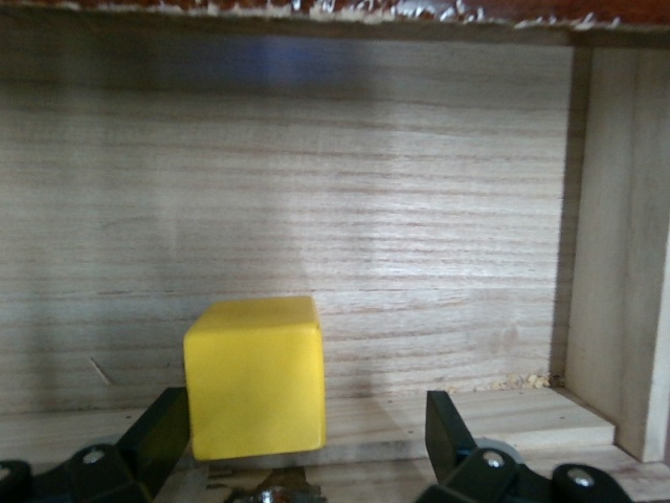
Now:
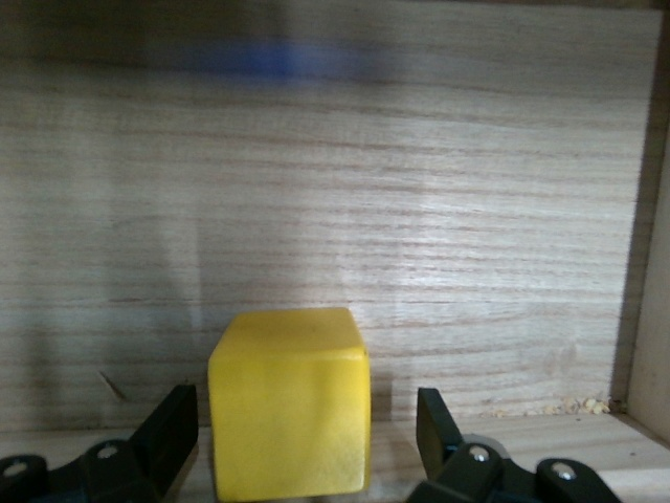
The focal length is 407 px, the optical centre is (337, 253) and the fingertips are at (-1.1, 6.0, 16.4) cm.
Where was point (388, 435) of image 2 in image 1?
[351, 409]
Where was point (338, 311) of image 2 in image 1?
[302, 299]
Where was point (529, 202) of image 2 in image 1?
[468, 200]
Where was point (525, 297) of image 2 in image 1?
[469, 284]
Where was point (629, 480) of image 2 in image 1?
[557, 438]
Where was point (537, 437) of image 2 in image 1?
[482, 407]
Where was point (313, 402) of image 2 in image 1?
[274, 370]
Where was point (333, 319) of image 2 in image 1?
[296, 303]
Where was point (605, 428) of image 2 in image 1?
[543, 398]
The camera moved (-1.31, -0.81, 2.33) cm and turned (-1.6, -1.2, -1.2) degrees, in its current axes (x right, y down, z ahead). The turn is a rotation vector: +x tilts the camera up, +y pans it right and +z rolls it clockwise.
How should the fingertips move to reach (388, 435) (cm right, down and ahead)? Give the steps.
In image 1: (351, 409)
Lens distortion: small
Without the rotation = (351, 409) rotated by (1.6, 1.2, 1.2) degrees = (356, 397)
Shift in y = 397 − 435 = -38 px
Pixels from centre = 397 − 253 = 144 px
Depth = (focal length × move down − pixels from centre × move ahead) ÷ shift = (407 × (-0.81) − 144 × 2.33) ÷ (-38) = (-329.67 − 335.52) ÷ (-38) = -665.19 ÷ (-38) = 17.5 cm
Right of the camera = (x − centre x) × depth ÷ focal length = (388 − 337) × 17.5 ÷ 407 = 2.2 cm
Down from the camera = (y − centre y) × depth ÷ focal length = (435 − 253) × 17.5 ÷ 407 = 7.8 cm
Offset = (right, down, depth) − fingertips = (2.2, 7.8, 17.5) − (-1.1, 6.0, 16.4) = (3.3, 1.8, 1.1) cm
Between the fingers? no
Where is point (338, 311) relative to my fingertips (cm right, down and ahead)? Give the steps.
In image 1: (302, 299)
Lens distortion: small
Without the rotation = (302, 299) rotated by (1.6, 1.2, 1.2) degrees = (310, 287)
Shift in x = 310 − 338 = -28 px
Pixels from centre = 310 − 337 = -27 px
Depth = (focal length × move right − pixels from centre × move ahead) ÷ shift = (407 × (-1.31) − (-27) × 2.33) ÷ (-28) = (-533.17 − (-62.91)) ÷ (-28) = -470.26 ÷ (-28) = 16.8 cm
Right of the camera = (x − centre x) × depth ÷ focal length = (338 − 337) × 16.8 ÷ 407 = 0.0 cm
Down from the camera = (y − centre y) × depth ÷ focal length = (311 − 253) × 16.8 ÷ 407 = 2.4 cm
Offset = (right, down, depth) − fingertips = (0.0, 2.4, 16.8) − (-1.1, 6.0, 16.4) = (1.1, -3.6, 0.4) cm
Between the fingers? no
